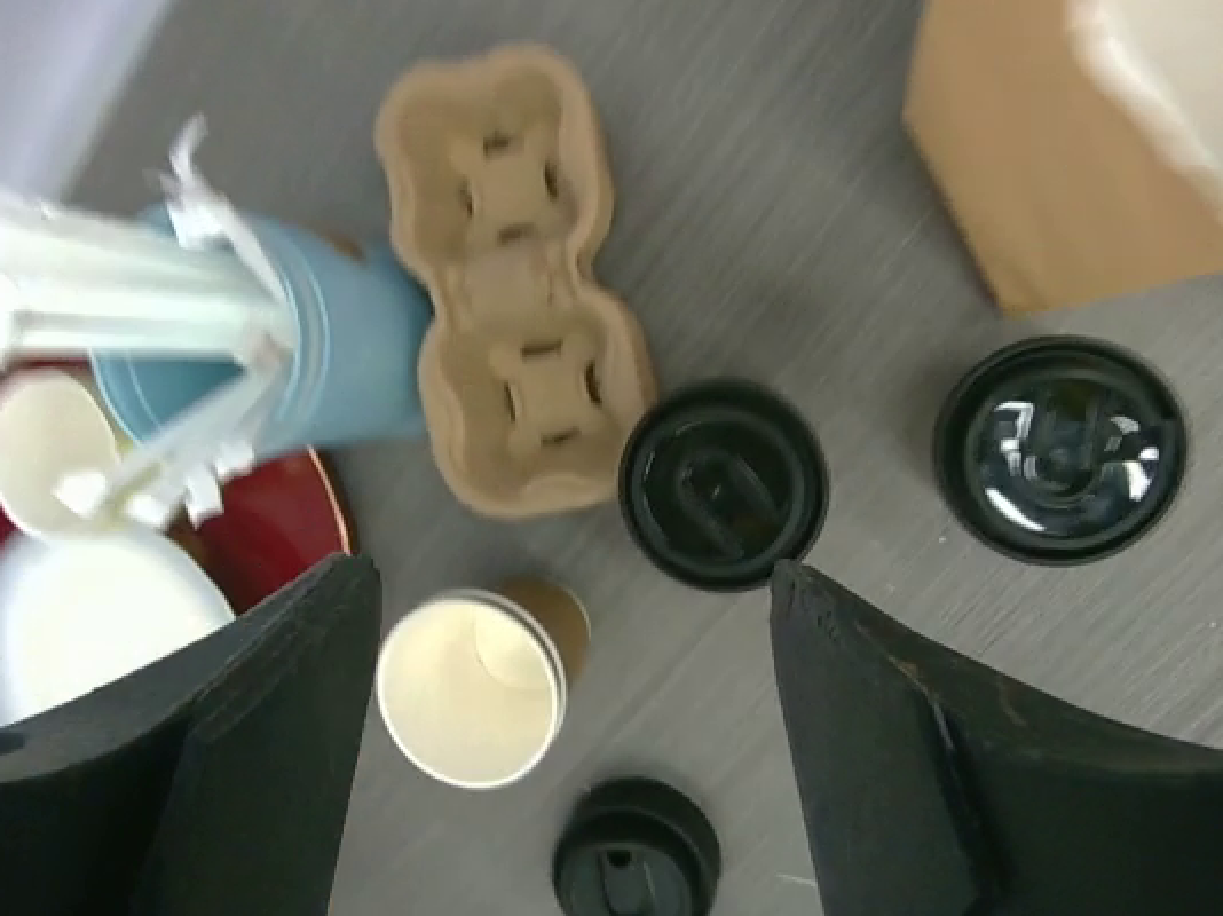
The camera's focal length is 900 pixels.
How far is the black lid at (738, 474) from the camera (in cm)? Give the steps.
Real size: about 8.5 cm
Opposite edges: (636, 542), (808, 428)
Apparent size = sqrt((808 - 636)^2 + (542 - 428)^2) = 206 px
Distance from the camera = focal length * real size / apparent size = 900 * 8.5 / 206 = 37.1 cm
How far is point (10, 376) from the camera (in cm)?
59.3
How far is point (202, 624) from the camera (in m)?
0.530
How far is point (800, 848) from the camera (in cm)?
48.2
